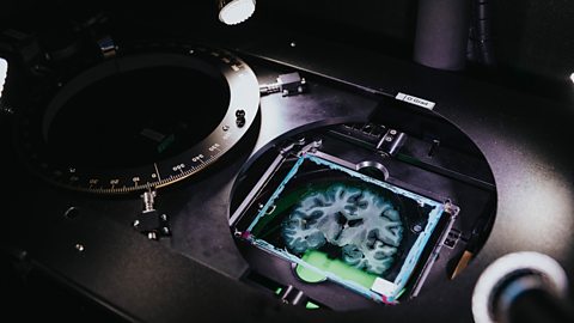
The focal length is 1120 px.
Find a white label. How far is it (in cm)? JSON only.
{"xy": [415, 101], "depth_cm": 131.2}
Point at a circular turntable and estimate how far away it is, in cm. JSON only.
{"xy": [138, 116], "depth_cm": 139.6}
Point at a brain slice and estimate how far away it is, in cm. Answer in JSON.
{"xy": [347, 226], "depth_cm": 125.1}
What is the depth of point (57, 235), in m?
1.22
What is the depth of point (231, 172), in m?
1.27
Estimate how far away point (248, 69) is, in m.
1.37
